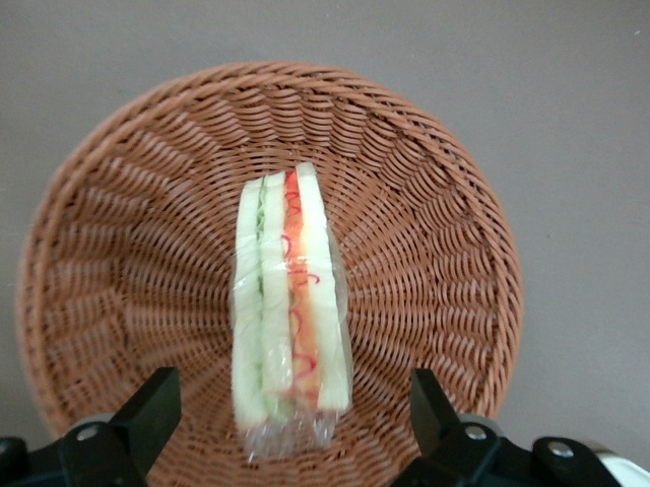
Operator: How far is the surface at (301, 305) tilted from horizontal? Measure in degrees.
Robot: 26
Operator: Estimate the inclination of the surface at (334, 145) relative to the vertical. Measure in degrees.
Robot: 33
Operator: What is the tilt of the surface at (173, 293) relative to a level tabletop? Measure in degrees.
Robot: 2
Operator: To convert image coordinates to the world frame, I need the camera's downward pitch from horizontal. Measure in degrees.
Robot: 84
